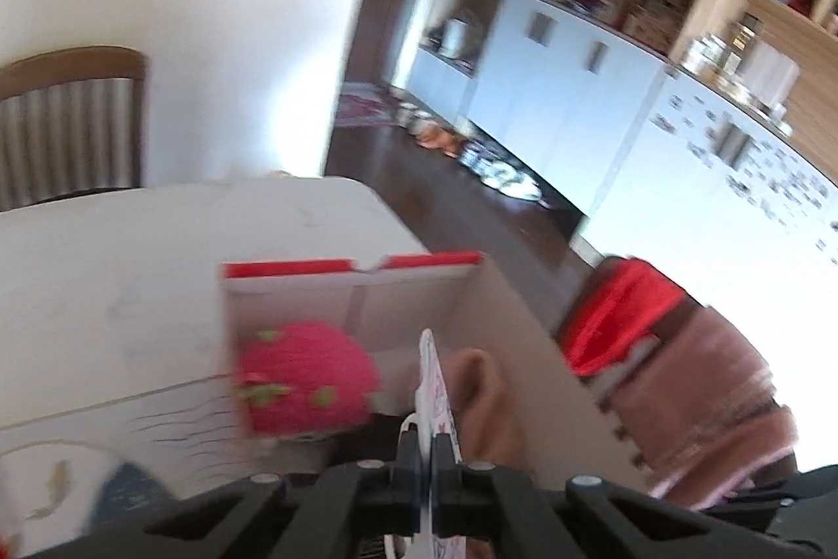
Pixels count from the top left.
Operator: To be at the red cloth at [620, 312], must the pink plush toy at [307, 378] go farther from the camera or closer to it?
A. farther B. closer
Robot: A.
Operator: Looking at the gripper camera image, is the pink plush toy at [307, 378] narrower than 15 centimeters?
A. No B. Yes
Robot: B.
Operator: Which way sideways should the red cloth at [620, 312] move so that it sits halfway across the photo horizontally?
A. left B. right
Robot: A.
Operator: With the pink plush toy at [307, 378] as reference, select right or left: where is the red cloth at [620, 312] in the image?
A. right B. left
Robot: A.
